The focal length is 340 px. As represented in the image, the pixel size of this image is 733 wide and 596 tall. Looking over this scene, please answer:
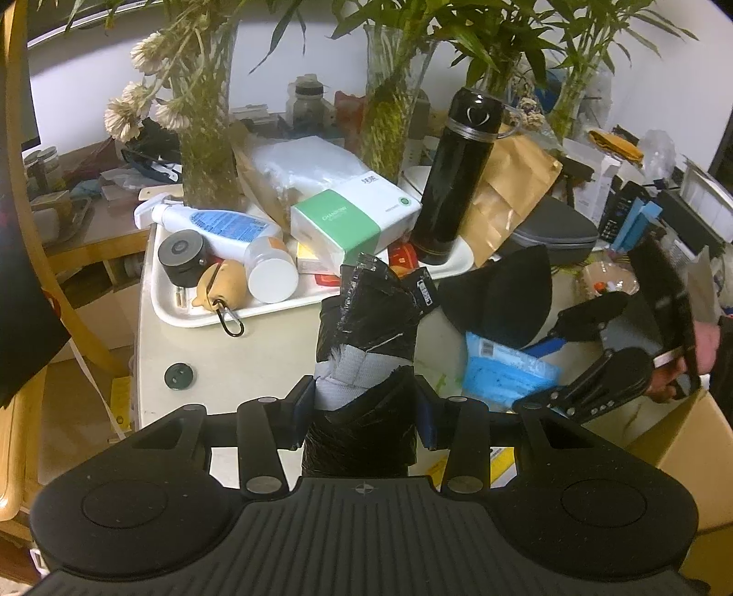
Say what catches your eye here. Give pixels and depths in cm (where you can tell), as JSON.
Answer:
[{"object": "tall black flask", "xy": [453, 179], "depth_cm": 38.1}, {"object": "black cap", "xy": [504, 294], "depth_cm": 32.9}, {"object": "cardboard box", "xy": [687, 440]}, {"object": "white tray", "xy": [192, 317], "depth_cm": 33.0}, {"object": "green-white tissue box", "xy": [353, 219], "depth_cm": 36.4}]

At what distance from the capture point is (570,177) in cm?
57.0

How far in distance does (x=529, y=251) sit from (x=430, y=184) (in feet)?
0.49

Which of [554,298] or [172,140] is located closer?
[554,298]

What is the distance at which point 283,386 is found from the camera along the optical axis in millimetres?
315

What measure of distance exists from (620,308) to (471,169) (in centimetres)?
23.2

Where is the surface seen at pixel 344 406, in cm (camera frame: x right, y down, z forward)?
(-0.7, 3.8, 12.5)

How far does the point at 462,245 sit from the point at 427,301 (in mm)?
159

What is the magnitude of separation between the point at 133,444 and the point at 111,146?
919 mm

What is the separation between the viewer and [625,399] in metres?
0.21

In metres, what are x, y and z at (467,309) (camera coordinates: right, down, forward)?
(0.114, 0.004, 0.363)

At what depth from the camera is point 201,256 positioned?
357 millimetres

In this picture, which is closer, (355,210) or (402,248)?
(355,210)

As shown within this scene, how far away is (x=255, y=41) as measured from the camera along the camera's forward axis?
0.67m

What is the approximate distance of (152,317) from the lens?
338mm

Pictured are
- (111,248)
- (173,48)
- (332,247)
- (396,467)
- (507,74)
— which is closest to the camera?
(396,467)

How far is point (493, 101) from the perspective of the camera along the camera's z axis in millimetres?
310

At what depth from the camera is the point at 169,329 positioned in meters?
0.33
